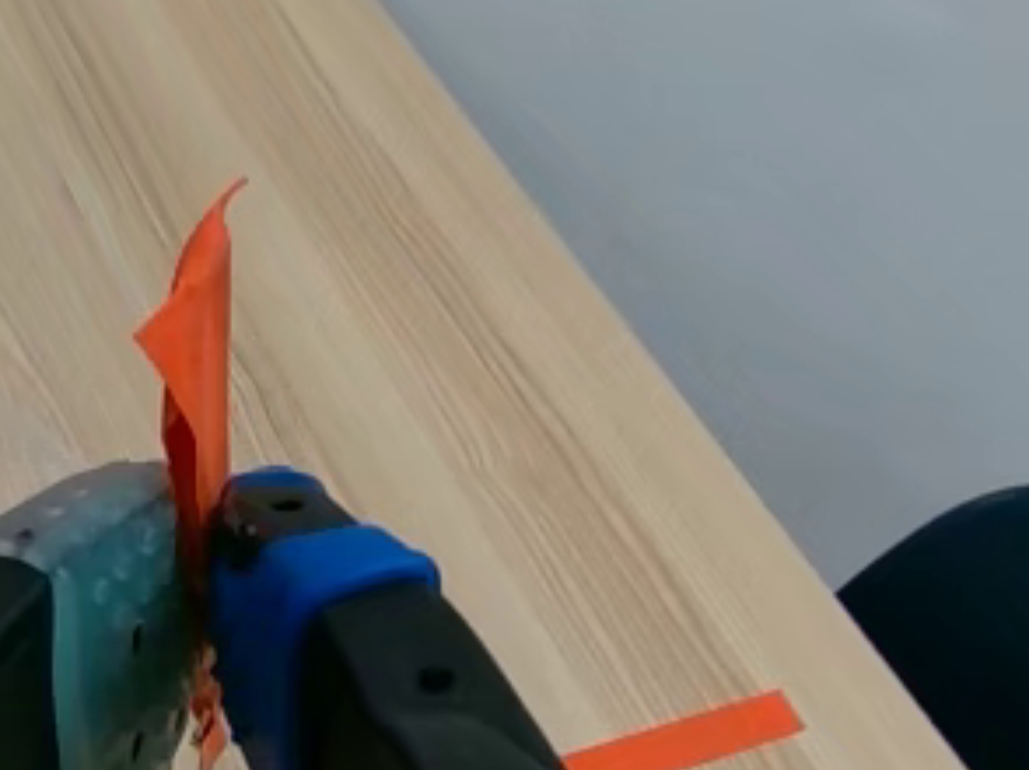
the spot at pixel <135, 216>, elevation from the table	0 millimeters
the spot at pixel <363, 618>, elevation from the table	330 millimeters
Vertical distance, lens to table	407 millimeters
